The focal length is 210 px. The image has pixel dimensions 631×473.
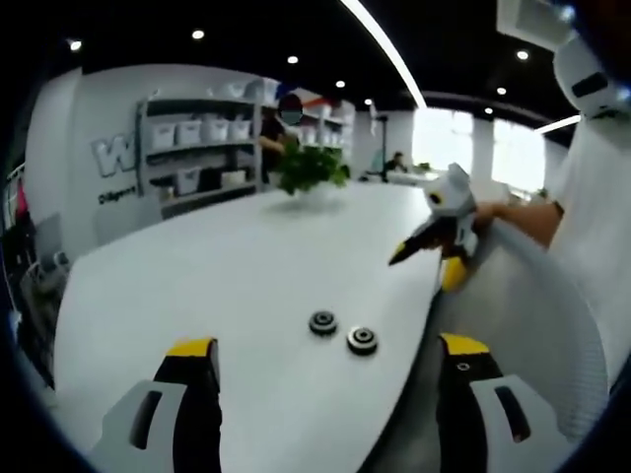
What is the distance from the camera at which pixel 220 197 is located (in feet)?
8.339

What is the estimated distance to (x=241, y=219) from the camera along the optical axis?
848mm

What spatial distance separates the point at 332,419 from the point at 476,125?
5.636m

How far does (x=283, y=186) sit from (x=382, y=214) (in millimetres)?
469

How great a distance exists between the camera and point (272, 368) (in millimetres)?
233

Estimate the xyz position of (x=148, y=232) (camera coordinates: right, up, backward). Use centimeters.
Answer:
(-81.6, 4.8, -73.2)

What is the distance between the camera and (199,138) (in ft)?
5.818

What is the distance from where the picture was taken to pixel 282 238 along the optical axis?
0.636 meters

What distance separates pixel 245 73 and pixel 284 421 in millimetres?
3619

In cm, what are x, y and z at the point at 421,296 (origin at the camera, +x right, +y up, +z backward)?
(19.3, -10.5, -37.0)

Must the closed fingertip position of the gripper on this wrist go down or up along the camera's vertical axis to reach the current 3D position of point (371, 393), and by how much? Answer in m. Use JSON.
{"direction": "down", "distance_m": 0.122}

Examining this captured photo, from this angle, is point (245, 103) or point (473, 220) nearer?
point (473, 220)

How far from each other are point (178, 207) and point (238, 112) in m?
1.496

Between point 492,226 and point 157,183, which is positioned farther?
point 157,183

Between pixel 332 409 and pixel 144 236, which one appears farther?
pixel 144 236

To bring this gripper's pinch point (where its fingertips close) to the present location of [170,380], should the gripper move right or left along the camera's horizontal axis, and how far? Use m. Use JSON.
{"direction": "left", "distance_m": 0.066}

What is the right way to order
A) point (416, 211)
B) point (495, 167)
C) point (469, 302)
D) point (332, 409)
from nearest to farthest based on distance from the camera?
point (332, 409)
point (469, 302)
point (416, 211)
point (495, 167)

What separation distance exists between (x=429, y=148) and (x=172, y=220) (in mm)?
5196

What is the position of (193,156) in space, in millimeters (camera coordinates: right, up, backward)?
(-1636, 1095, -2137)

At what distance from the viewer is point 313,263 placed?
498 mm

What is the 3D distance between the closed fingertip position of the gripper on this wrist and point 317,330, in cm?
18.1

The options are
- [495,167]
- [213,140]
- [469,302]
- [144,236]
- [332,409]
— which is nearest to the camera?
[332,409]

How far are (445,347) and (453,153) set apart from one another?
532.8 centimetres

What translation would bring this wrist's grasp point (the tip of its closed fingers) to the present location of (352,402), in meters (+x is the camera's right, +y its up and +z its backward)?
(0.031, -0.126, -0.073)

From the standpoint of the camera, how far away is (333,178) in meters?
0.916

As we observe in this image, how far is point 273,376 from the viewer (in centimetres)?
22.1

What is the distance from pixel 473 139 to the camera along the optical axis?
3.518 metres
